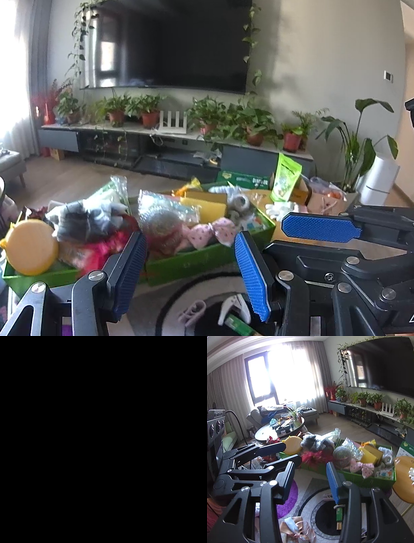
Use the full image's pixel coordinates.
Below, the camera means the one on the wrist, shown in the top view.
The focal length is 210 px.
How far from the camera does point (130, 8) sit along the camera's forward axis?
52.52 inches

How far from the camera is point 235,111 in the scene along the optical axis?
4.700 feet

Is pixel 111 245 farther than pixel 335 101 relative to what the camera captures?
No

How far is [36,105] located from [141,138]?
134.9cm

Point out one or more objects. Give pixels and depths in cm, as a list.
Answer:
- TV [174,39]: 140.0 cm
- hair clip [192,312]: 26.6 cm
- battery [243,328]: 24.3 cm
- round lid [31,248]: 22.4 cm

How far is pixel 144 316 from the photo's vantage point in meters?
0.257

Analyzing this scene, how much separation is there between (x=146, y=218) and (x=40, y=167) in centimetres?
216.9

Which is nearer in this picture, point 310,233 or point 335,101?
point 310,233

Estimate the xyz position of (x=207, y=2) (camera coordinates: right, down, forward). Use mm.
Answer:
(32, -1268, 1223)

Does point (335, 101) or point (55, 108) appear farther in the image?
point (55, 108)

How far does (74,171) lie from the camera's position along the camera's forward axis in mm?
1693

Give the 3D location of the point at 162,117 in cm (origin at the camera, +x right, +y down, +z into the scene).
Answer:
(-35.6, -41.6, 161.7)

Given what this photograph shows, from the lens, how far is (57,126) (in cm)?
173.2

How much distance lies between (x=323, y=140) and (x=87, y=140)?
208.1 cm

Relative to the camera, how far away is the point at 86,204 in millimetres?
304

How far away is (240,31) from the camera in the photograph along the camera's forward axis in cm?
127.9

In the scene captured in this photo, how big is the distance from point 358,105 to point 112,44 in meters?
1.974

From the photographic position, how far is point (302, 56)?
1.336m
